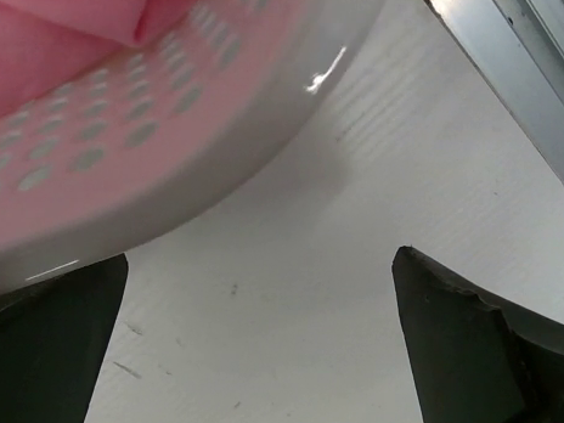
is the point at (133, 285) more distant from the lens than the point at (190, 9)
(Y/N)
Y.

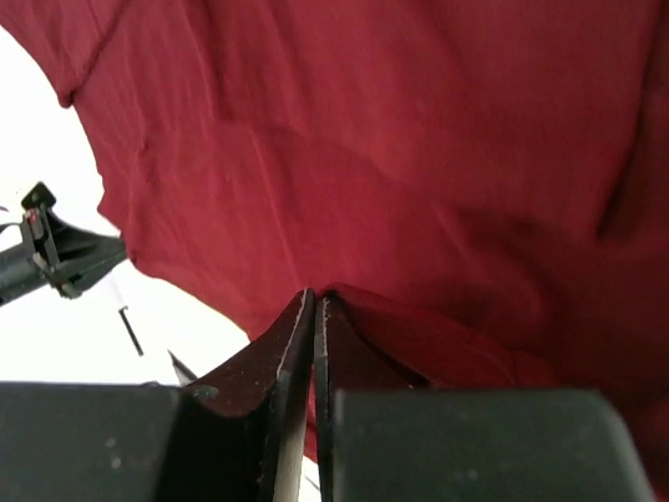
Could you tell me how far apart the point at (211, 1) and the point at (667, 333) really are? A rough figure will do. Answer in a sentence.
They're about 0.21 m apart.

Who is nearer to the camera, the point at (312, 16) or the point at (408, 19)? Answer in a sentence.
The point at (408, 19) is nearer.

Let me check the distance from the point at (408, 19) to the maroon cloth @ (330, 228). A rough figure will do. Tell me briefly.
Roughly 0.11 m in a straight line.

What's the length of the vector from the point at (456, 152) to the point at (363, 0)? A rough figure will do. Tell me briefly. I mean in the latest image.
Around 0.06 m.

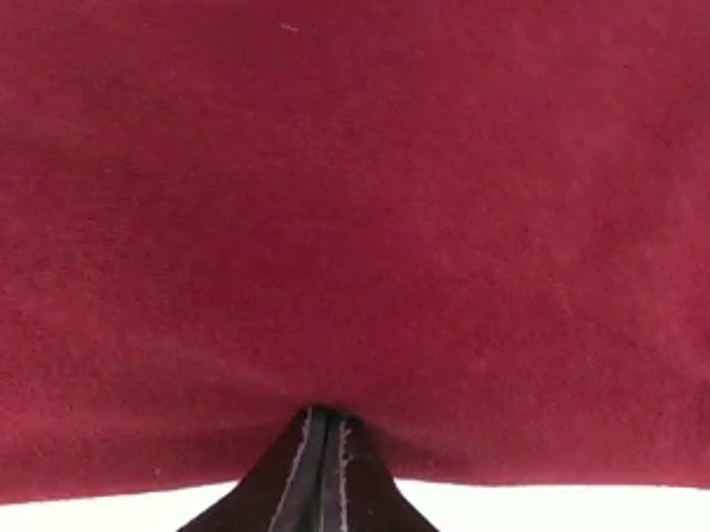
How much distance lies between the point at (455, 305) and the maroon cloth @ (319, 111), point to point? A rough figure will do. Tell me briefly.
About 0.03 m.

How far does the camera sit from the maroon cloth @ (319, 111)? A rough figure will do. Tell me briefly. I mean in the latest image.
Somewhere near 0.12 m.

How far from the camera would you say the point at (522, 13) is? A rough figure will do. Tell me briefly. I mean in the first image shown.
Roughly 0.16 m.

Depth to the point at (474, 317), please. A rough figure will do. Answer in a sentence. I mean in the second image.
I'd estimate 0.17 m.

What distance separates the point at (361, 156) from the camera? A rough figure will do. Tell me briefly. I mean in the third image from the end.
0.17 m from the camera.

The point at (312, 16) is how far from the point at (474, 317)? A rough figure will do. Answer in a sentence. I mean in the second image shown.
I get 0.12 m.

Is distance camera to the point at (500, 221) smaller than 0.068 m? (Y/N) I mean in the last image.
N.

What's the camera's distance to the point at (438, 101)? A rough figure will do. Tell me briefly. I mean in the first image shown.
Around 0.17 m.

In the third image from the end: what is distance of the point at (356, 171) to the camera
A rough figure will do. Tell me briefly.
About 0.18 m from the camera.

